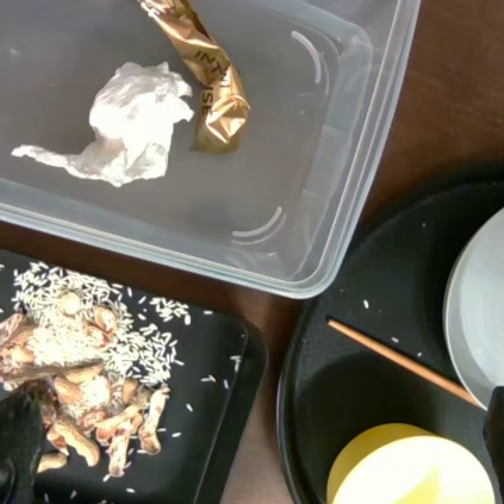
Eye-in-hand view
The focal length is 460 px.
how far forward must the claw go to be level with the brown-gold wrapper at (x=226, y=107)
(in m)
0.226 meters.
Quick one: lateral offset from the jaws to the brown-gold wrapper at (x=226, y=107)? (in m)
Approximately 0.026 meters to the left.
